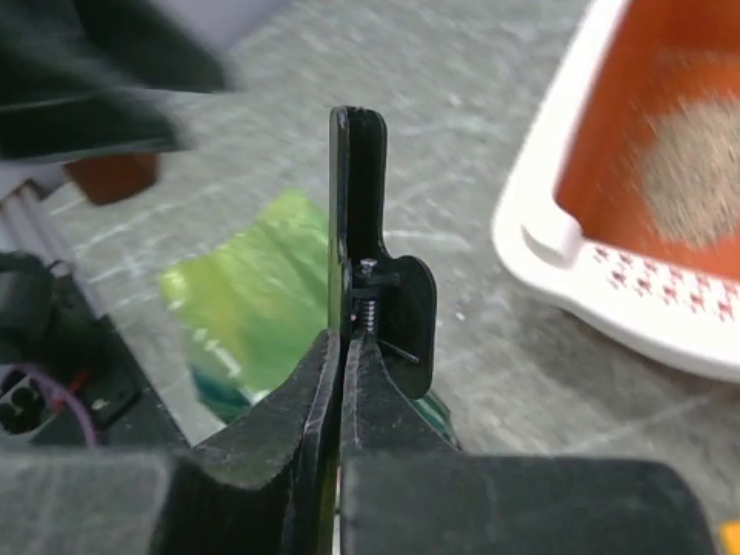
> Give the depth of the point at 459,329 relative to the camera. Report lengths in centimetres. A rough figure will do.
53 centimetres
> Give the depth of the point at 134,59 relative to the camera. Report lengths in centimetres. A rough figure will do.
25 centimetres
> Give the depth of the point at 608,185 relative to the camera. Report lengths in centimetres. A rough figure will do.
54 centimetres
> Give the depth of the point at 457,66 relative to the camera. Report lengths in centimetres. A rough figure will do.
68 centimetres
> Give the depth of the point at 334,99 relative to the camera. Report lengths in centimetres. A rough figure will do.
71 centimetres
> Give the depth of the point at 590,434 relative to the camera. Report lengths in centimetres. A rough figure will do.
46 centimetres
